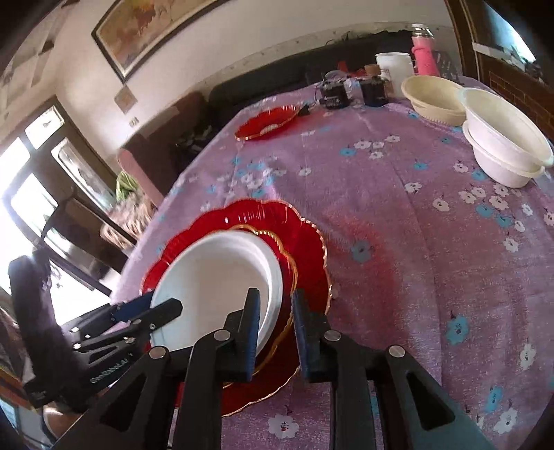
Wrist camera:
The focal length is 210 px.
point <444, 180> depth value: 0.18 m
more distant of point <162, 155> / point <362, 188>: Point <162, 155>
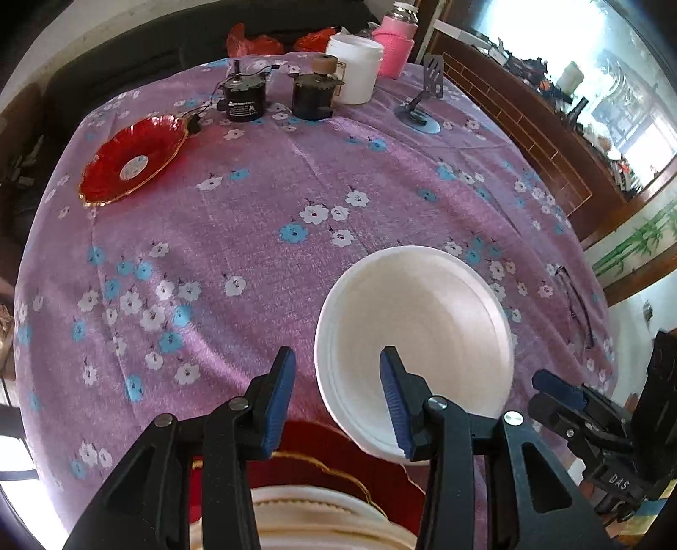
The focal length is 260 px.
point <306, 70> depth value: 0.36 m
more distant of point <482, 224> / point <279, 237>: Point <482, 224>
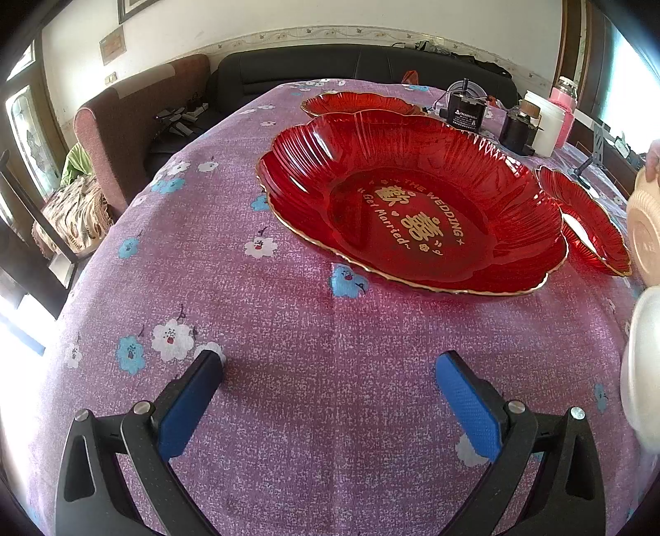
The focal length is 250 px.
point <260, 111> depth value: 0.32 m
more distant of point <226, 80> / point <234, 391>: Point <226, 80>
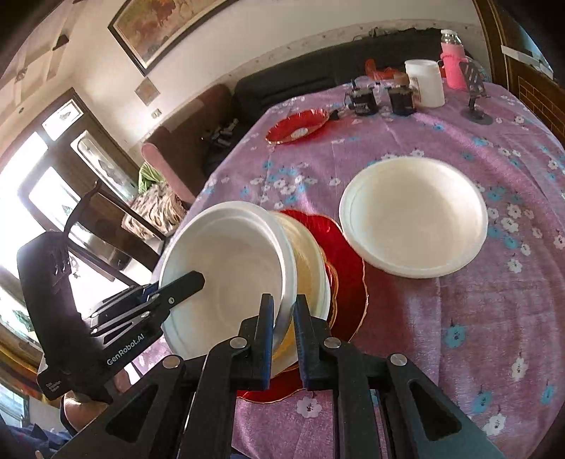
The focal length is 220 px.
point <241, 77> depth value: 1.48 m
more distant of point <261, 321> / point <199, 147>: Point <199, 147>
